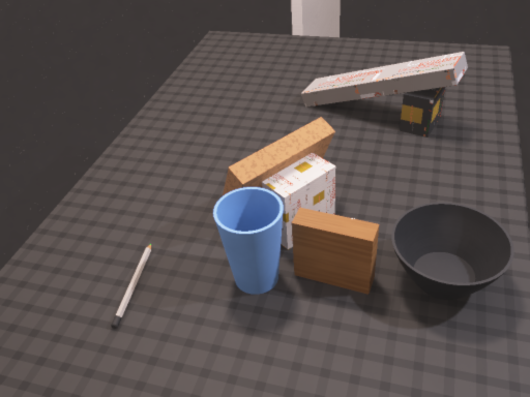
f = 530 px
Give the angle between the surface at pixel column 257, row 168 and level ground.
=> around 24°
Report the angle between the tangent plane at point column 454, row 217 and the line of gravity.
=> around 23°
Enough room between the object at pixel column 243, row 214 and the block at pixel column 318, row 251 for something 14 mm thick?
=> no
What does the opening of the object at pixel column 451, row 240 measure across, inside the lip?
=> around 112 mm
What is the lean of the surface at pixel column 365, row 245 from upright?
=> around 1°
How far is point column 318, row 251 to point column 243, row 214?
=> around 88 mm
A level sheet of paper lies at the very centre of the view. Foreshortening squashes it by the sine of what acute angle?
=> around 40°
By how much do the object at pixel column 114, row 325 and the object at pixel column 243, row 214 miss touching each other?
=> around 107 mm
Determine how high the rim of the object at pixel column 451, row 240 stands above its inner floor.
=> around 50 mm
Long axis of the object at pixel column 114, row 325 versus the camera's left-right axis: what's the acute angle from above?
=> around 81°
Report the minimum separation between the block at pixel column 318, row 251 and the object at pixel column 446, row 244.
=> around 14 mm
